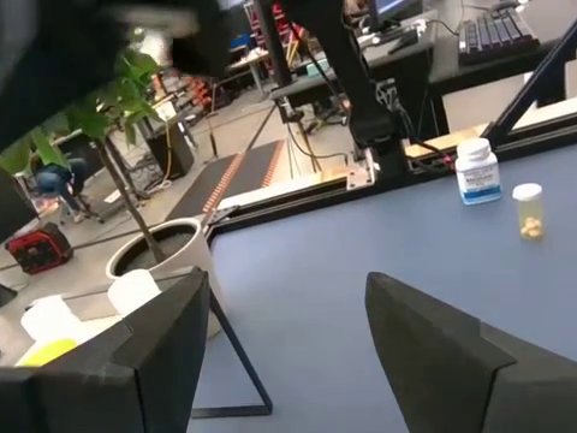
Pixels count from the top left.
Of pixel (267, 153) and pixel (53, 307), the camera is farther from pixel (267, 153).
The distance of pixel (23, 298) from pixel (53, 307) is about 11.7 ft.
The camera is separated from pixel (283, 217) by 2.5 ft.
